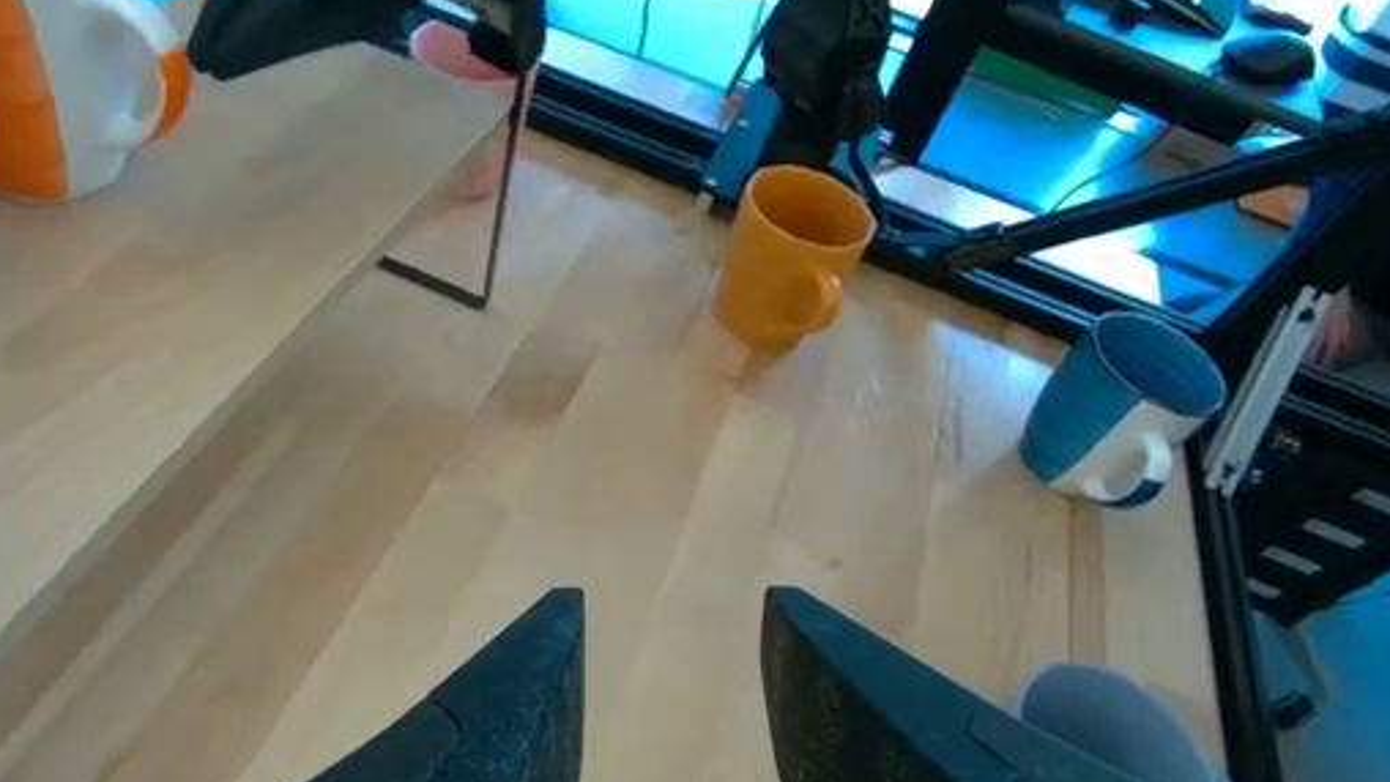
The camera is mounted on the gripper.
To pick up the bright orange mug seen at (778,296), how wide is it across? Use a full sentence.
The bright orange mug seen at (778,296) is roughly 81 mm across.
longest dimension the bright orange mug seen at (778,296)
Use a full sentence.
In real life, the bright orange mug seen at (778,296) is about 127 mm long.
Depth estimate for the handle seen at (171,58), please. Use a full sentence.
From the viewpoint of this photo, the handle seen at (171,58) is 329 mm away.
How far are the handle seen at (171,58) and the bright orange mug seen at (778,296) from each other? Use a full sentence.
The real-world distance between the handle seen at (171,58) and the bright orange mug seen at (778,296) is approximately 391 mm.
